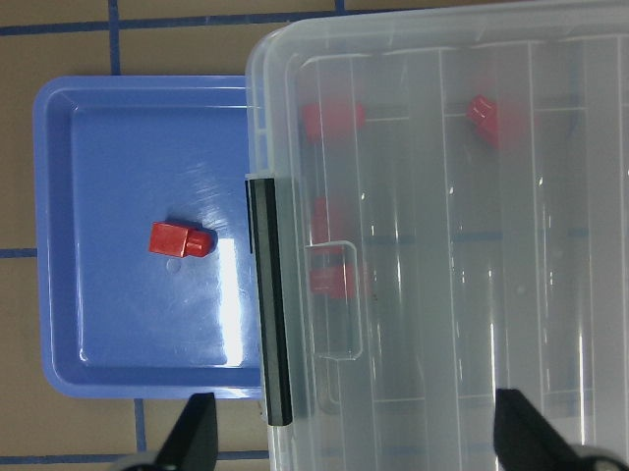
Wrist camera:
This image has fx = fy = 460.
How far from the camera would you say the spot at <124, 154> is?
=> approximately 477 millimeters
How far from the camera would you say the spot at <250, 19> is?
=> approximately 463 millimeters
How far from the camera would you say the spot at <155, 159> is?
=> approximately 478 millimeters
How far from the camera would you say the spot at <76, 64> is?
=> approximately 470 millimeters
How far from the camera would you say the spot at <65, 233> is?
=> approximately 474 millimeters
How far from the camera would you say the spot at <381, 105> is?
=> approximately 284 millimeters
